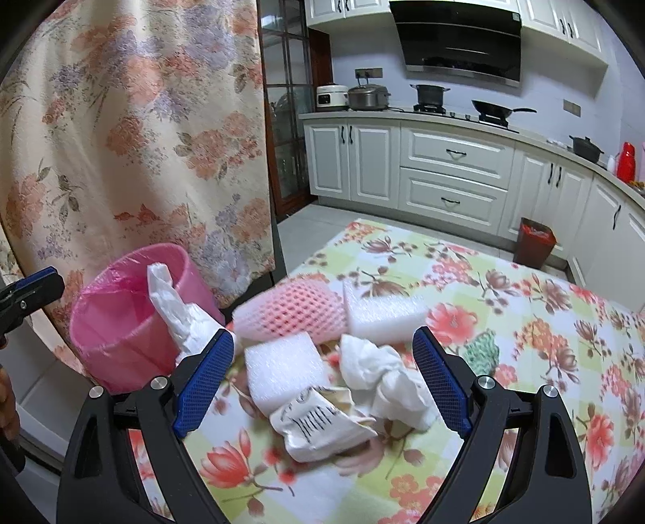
Looking at point x=474, y=181 and point x=403, y=202, the camera sits closer to point x=474, y=181.
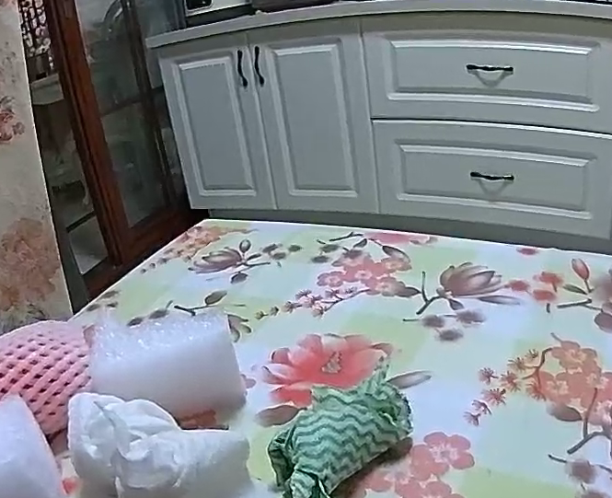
Looking at the crumpled white tissue at x=156, y=460 and point x=166, y=66, the camera sits closer to the crumpled white tissue at x=156, y=460.
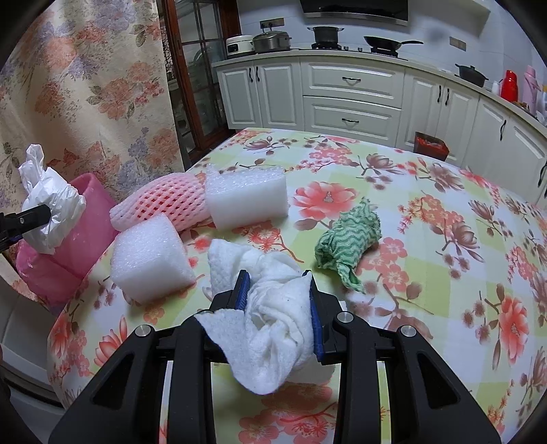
Looking at the crumpled white paper towel at x=273, y=324 and the floral table at x=444, y=307, the camera sits closer to the crumpled white paper towel.
